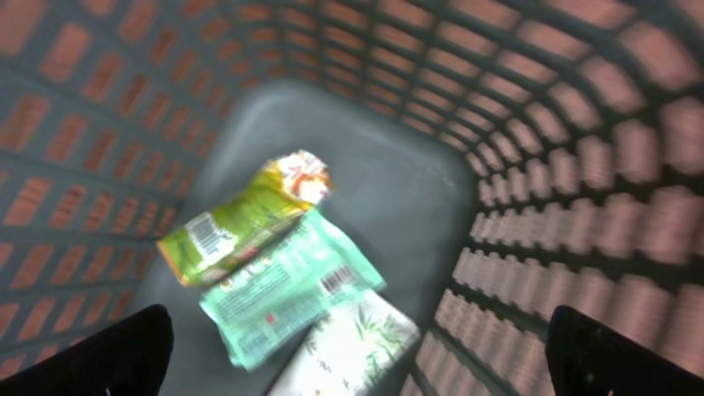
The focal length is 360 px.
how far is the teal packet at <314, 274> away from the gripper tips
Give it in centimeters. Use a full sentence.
Measured at the fingertips, my distance to the teal packet at <314, 274> is 19.5 centimeters.
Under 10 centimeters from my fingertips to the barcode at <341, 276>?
nope
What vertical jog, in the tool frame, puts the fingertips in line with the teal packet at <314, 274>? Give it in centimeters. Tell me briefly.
Move the gripper 10.8 centimeters down.
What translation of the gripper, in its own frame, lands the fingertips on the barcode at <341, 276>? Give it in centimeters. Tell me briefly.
Shift 1.0 centimeters left, 11.2 centimeters down and 16.2 centimeters forward.
